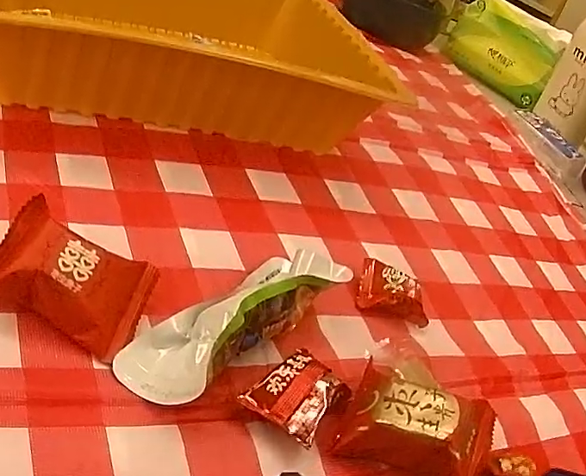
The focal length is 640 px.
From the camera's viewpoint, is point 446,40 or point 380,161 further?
point 446,40

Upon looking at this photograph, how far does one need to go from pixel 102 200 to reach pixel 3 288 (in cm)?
9.5

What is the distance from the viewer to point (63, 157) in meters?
0.320

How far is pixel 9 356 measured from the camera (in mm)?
217

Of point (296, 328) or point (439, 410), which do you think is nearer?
point (439, 410)

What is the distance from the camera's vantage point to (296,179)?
391 mm

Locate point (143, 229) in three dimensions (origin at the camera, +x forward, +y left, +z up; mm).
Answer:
(303, 71, 4)

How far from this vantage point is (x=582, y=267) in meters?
0.484

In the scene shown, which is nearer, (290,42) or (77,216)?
(77,216)

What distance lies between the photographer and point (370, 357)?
28.2 cm

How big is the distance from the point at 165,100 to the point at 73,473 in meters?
0.227

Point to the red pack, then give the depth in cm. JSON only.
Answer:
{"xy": [67, 272], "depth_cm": 22.8}

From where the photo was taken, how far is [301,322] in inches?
11.64

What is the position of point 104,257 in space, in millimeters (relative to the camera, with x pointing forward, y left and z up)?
(240, 72, -7)

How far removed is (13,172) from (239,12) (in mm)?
279

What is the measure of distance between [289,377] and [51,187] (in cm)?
15.0

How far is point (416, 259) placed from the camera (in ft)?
1.247

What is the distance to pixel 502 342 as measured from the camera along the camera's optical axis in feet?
1.164
